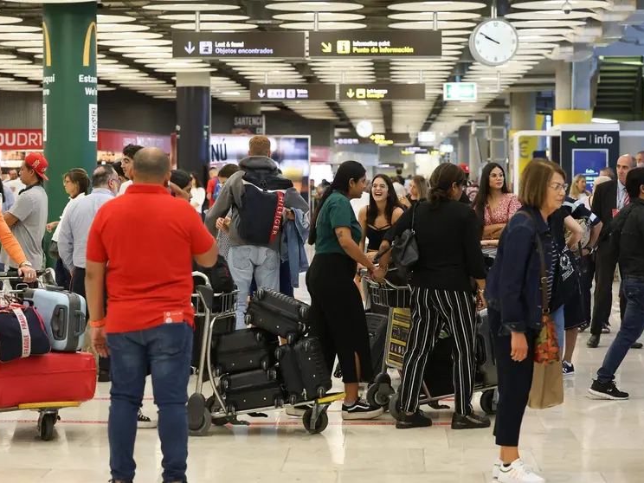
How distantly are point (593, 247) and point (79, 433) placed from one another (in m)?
5.32

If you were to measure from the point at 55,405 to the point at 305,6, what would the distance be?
9411 mm

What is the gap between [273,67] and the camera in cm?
2407

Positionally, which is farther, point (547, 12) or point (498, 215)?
point (547, 12)

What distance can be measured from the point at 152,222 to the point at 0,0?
452 inches

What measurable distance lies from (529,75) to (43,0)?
20.2 metres

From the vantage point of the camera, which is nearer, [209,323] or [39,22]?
[209,323]

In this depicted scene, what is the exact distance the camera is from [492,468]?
17.4 ft

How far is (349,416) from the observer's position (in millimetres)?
6575

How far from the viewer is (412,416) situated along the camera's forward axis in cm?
635

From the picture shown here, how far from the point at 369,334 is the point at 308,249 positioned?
1735 centimetres

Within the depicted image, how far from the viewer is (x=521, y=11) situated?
15.6 metres

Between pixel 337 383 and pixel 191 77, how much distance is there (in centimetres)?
1731

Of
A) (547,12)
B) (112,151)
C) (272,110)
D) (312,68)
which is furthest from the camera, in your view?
(272,110)

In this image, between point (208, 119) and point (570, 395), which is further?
point (208, 119)

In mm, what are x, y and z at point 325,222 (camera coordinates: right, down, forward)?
(18, -114, 6504)

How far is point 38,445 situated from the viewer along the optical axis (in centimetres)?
594

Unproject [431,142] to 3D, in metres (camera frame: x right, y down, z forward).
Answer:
(5.71, -5.17, 57.87)

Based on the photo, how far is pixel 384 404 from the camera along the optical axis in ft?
22.5

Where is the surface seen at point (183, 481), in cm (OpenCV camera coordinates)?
(-57, 100, 461)

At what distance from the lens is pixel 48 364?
6.02 metres

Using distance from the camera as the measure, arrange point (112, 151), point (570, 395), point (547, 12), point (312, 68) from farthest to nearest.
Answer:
point (112, 151)
point (312, 68)
point (547, 12)
point (570, 395)

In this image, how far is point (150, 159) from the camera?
4513 mm
